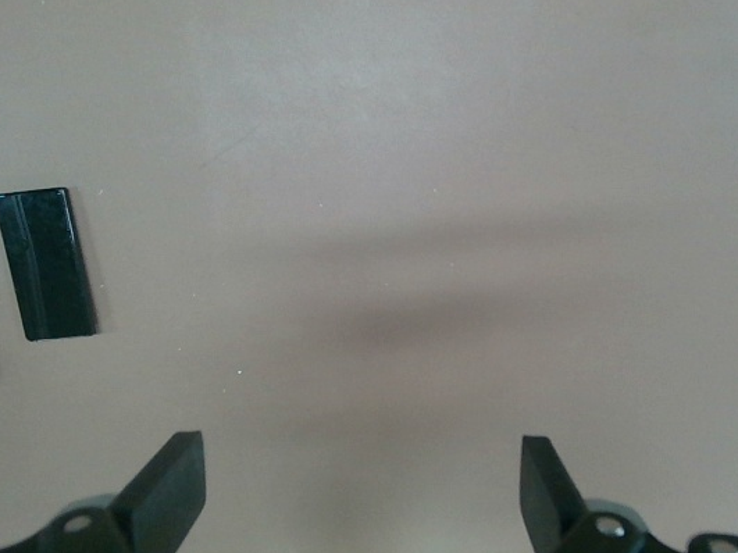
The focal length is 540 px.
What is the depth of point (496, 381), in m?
0.599
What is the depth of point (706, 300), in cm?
58.7
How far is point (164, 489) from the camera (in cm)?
12.4
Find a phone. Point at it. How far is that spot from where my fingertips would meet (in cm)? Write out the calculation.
Where the fingertips would meet: at (368, 448), depth ≈ 16.4 cm
Phone: at (45, 264), depth ≈ 56.1 cm
Forward = object depth − fingertip depth = 56.1 − 16.4 = 39.7 cm
Right of the fingertips ≈ -36.7 cm
Down from the fingertips ≈ -4.7 cm
Distance = √(forward² + right² + down²) = √(39.7² + (-36.7)² + (-4.7)²) = 54.3 cm
